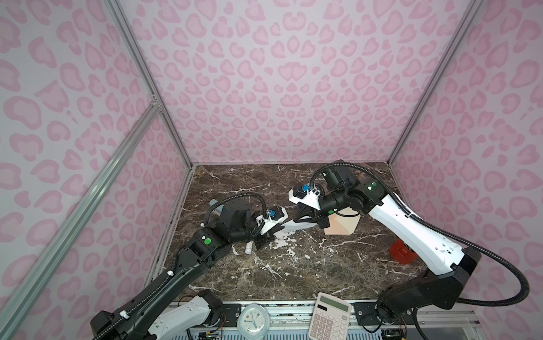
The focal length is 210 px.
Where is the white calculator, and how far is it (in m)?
(329, 312), 0.732 m
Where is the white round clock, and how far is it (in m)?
(253, 321), 0.709 m
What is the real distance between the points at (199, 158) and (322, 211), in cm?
91.8
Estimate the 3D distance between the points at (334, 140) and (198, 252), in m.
0.92
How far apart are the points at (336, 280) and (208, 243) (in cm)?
56.8
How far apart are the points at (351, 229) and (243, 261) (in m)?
0.49
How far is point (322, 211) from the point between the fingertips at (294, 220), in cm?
10.9
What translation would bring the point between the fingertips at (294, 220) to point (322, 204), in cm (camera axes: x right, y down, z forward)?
7.2, -5.7, -7.3
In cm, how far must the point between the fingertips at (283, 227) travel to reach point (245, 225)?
15.0
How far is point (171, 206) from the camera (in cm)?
110.0
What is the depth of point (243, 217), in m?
0.53
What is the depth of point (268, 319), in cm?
71.2
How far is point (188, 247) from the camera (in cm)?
48.4
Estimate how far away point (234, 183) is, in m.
1.15
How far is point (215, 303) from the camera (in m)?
0.65
